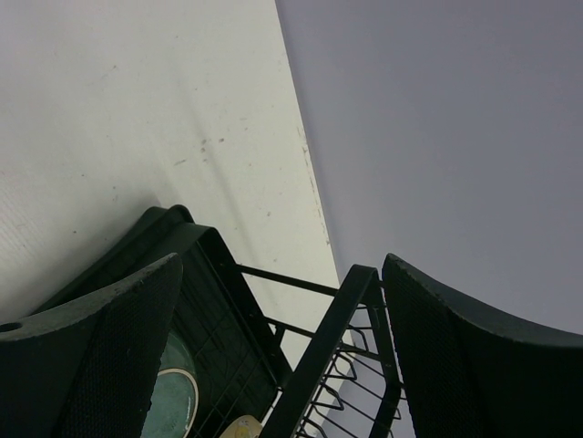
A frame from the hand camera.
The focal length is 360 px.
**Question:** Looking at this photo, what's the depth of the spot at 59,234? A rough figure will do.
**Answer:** Roughly 33 centimetres.

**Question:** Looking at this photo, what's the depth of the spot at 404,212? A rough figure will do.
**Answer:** Roughly 67 centimetres.

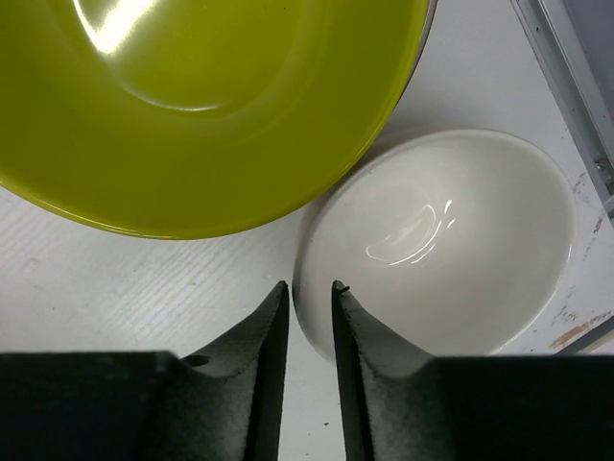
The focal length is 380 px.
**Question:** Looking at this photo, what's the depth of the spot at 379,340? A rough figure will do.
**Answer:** Roughly 9 centimetres.

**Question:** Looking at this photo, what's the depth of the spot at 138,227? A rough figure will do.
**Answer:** Roughly 10 centimetres.

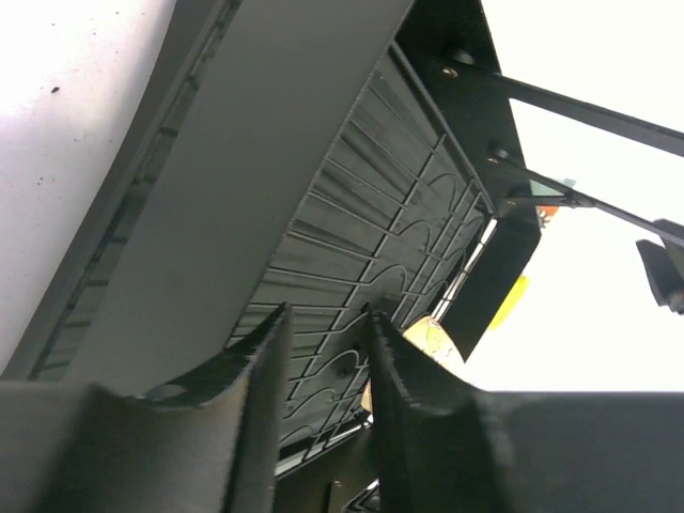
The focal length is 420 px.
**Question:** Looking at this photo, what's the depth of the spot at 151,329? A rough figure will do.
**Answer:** Roughly 11 centimetres.

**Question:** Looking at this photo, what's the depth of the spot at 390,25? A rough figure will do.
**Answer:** Roughly 9 centimetres.

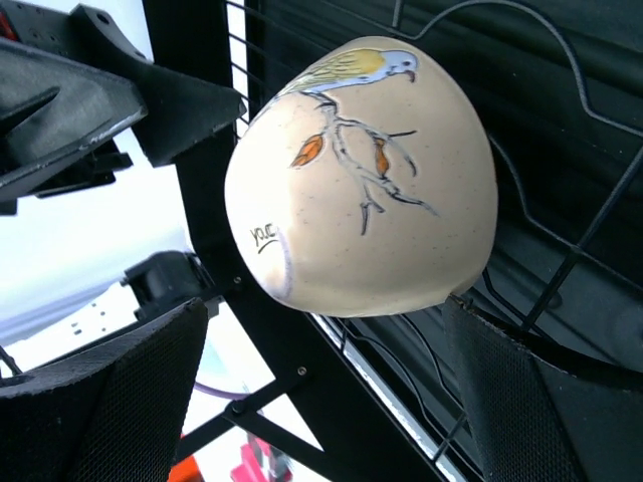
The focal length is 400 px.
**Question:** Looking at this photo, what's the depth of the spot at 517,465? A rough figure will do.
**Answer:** Roughly 9 centimetres.

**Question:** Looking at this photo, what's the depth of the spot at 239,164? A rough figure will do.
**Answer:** Roughly 14 centimetres.

